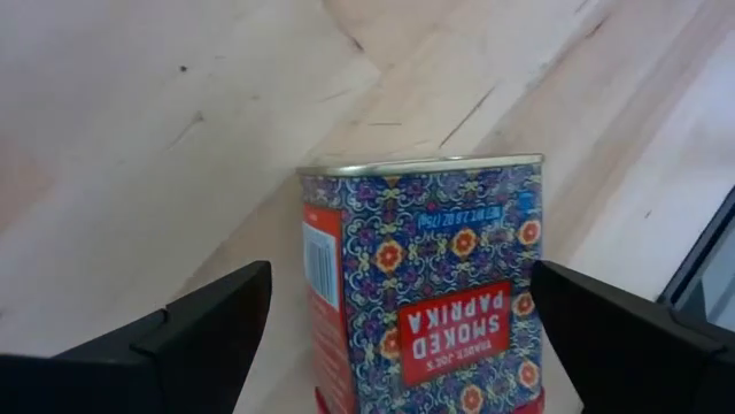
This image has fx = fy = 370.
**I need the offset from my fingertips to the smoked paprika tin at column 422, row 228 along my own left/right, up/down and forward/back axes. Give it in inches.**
0.1 right, then 0.8 up, then 0.5 back

